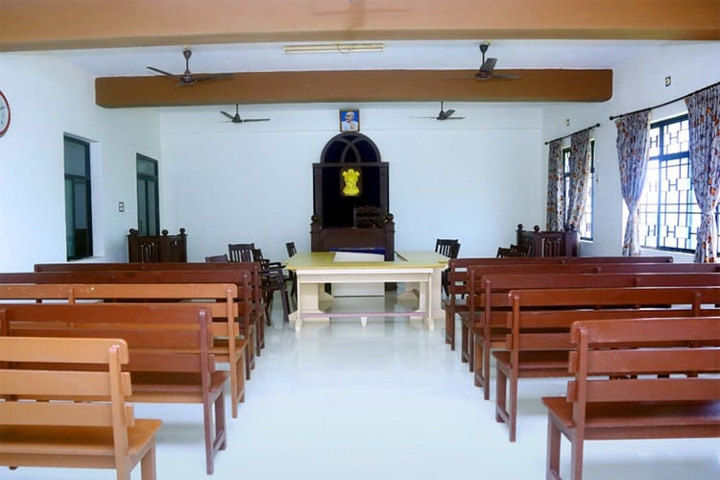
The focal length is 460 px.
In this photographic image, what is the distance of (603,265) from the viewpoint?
3.62 metres

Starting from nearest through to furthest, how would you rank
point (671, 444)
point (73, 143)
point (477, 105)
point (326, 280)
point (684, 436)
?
point (684, 436) < point (671, 444) < point (326, 280) < point (73, 143) < point (477, 105)

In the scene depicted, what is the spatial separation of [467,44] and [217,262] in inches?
142

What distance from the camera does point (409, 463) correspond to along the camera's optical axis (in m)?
2.21

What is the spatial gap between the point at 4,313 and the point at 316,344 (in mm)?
2579

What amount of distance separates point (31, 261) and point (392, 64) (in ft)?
15.3

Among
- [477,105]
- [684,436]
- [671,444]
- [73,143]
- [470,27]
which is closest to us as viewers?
[684,436]

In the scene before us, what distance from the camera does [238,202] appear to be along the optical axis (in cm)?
865

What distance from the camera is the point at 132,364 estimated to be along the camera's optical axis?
2.03 m

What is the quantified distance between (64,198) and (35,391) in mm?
4726

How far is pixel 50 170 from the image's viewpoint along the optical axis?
502cm

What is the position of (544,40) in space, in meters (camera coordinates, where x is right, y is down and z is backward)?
(2.02, -2.18, -4.98)

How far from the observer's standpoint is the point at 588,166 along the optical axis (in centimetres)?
661

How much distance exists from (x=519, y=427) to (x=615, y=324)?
1.15 m

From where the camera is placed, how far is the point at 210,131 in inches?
335

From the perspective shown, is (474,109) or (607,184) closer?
(607,184)

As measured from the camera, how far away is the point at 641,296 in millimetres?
2553

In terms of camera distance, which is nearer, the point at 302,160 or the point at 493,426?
the point at 493,426

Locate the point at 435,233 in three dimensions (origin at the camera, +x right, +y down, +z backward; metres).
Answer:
(1.44, -0.12, -8.71)

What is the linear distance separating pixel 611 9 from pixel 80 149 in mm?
6206

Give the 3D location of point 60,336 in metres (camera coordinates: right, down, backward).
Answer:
(-1.42, 0.46, -2.16)

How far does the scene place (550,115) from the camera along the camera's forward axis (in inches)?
319

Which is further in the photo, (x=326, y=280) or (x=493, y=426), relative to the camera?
(x=326, y=280)
